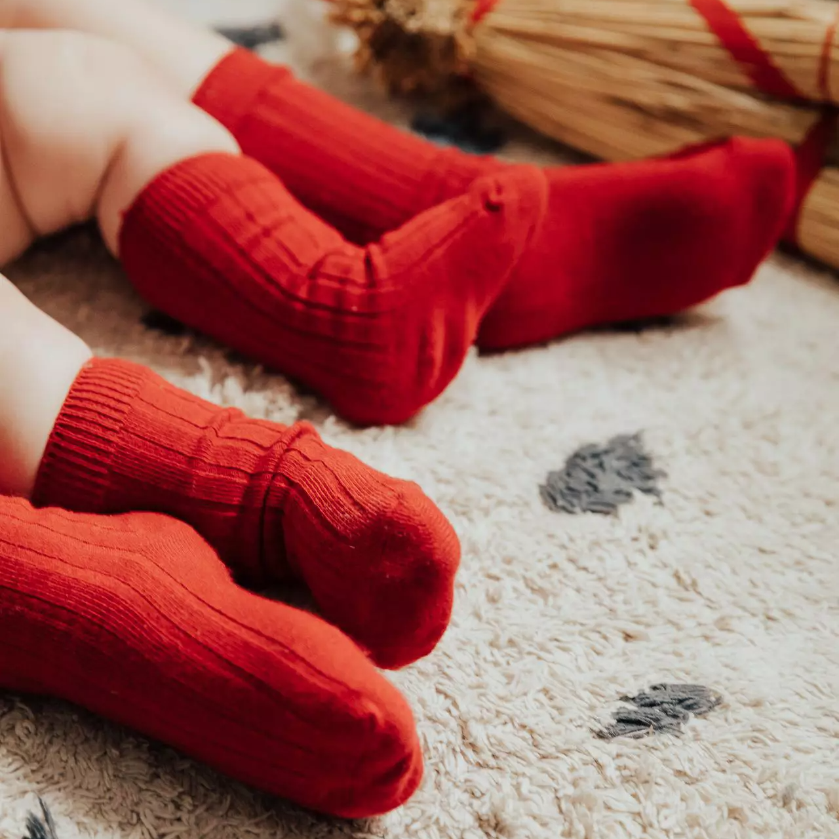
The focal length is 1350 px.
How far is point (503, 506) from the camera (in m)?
0.494
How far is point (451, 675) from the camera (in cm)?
44.0
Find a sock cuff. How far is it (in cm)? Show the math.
Location: (186, 197)
Edges: (119, 237), (252, 158)
Size in the image = √((252 - 119)² + (237 - 158)²) = 155 px
Actual size ≈ 5.7 cm
Depth = focal length · actual size / size in the image = 1350 · 5.7 / 155 = 49.6 cm
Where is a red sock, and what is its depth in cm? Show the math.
Location: (586, 214)
Edges: (195, 101), (758, 260)
Size in the image = √((758 - 195)² + (260 - 101)²) = 585 px
Actual size ≈ 25.0 cm
Depth = focal length · actual size / size in the image = 1350 · 25.0 / 585 = 57.7 cm
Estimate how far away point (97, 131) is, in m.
0.493
